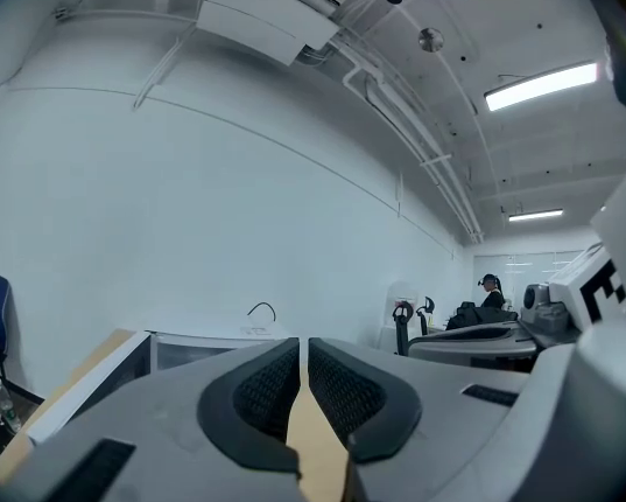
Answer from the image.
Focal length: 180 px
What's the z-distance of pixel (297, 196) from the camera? The depth is 1192 millimetres.
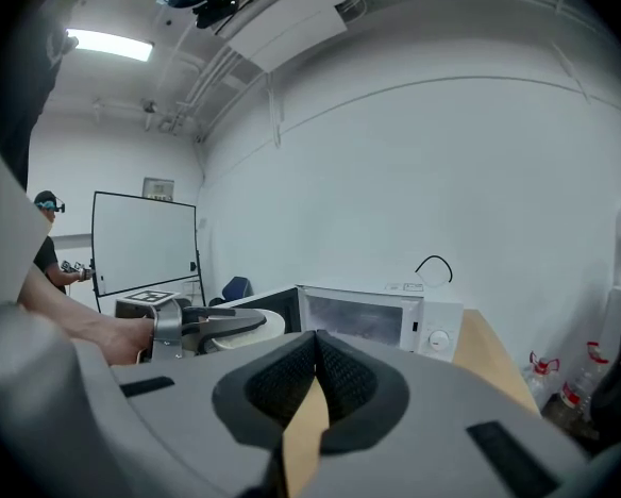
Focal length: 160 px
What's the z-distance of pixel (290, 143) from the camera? The depth is 1154 millimetres.
